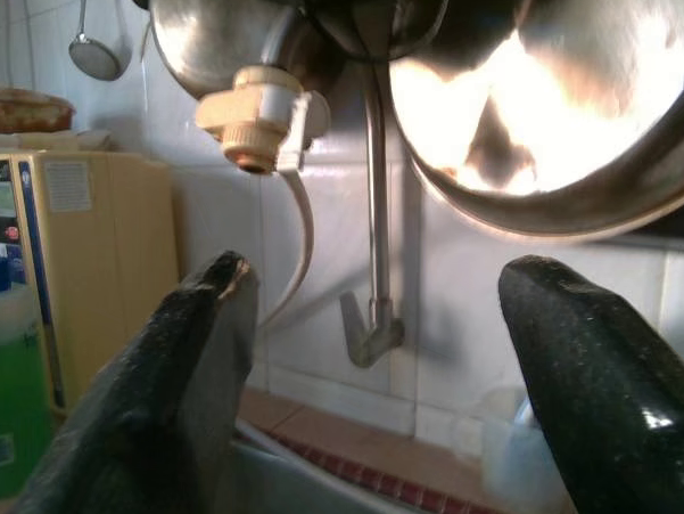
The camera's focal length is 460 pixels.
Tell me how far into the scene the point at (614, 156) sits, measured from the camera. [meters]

About 0.258 m

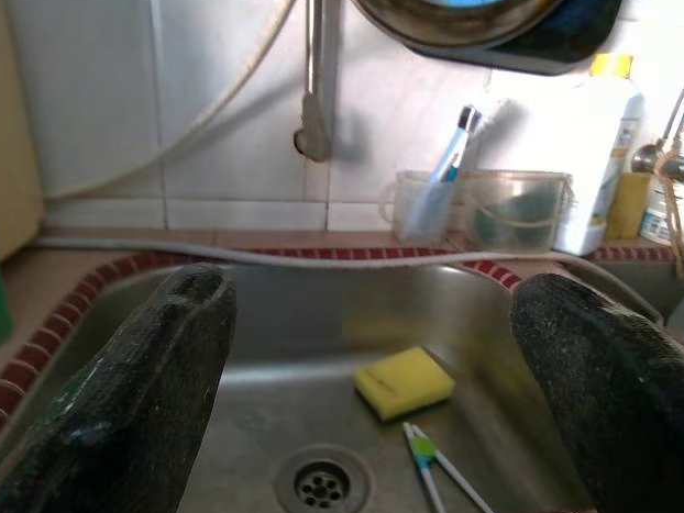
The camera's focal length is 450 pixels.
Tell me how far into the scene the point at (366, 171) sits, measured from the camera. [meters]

About 0.530 m

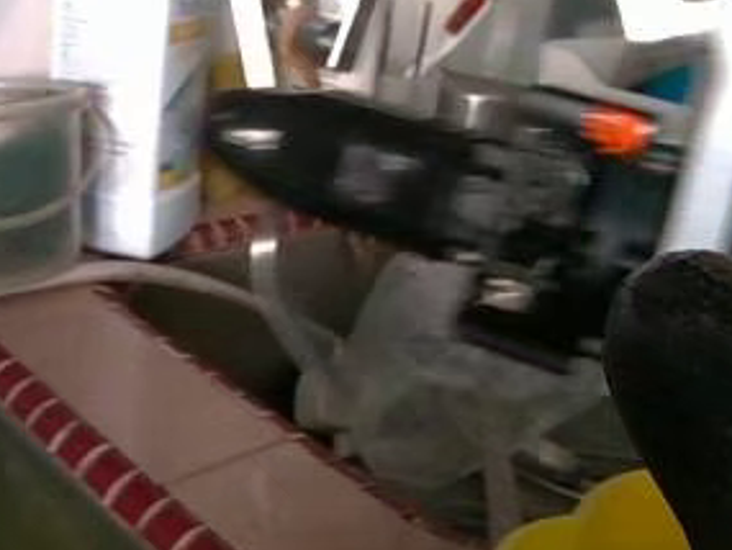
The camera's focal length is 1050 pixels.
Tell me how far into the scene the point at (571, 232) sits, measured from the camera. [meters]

About 0.223 m

